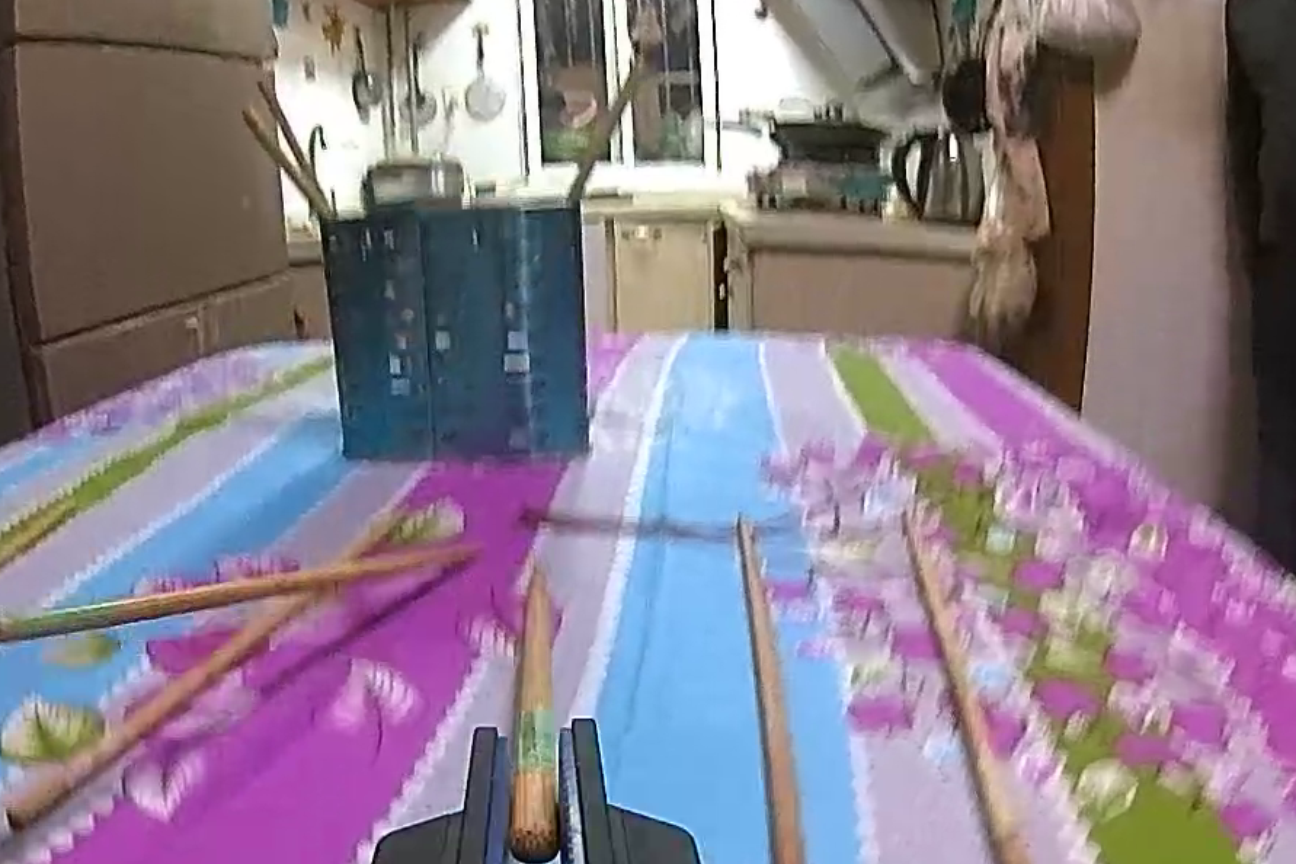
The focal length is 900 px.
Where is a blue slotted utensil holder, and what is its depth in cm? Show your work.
Position in the image: (460, 332)
Opposite edges: (330, 333), (586, 323)
Apparent span = sqrt((586 - 330)**2 + (333 - 323)**2) = 256 px
True span ~ 14.3 cm
Distance from the camera = focal length * true span / apparent span = 900 * 14.3 / 256 = 50.3 cm
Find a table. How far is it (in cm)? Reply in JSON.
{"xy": [1260, 834], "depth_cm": 16.1}
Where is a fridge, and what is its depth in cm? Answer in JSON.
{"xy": [96, 34], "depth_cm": 86.8}
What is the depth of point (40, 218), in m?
0.849
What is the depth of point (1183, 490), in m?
1.312
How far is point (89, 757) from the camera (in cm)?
23.9
